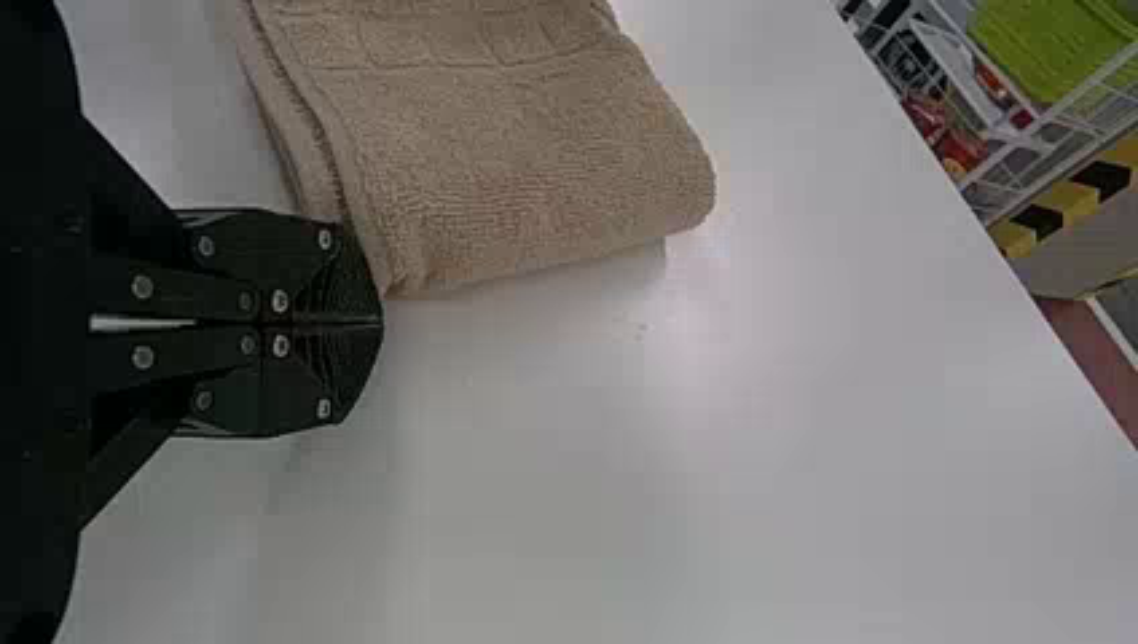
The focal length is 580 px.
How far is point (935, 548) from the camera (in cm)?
24.7
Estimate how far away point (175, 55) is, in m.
0.23
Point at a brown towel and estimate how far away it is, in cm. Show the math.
Position in the image: (479, 127)
Endpoints: (280, 147), (699, 147)
Size in pixels = 699 − 280 = 419 px
Actual size ≈ 17.6 cm
Distance from the camera = focal length × actual size / size in pixels = 580 × 17.6 / 419 = 24.4 cm
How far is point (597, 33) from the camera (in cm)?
29.4
